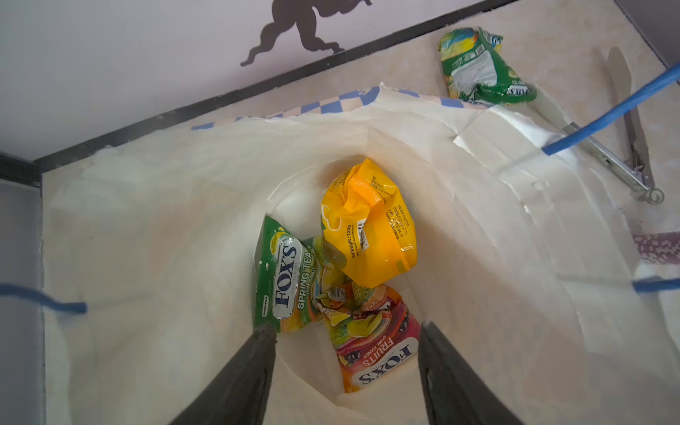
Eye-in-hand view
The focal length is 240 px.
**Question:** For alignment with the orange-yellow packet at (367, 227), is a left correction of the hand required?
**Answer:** no

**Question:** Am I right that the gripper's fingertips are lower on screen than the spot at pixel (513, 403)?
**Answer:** no

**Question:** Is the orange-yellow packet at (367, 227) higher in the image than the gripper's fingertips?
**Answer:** yes

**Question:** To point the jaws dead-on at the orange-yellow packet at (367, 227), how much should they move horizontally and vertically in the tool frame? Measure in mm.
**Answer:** right by 29, down by 60

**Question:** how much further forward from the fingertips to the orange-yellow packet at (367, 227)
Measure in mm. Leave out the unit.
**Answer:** 172

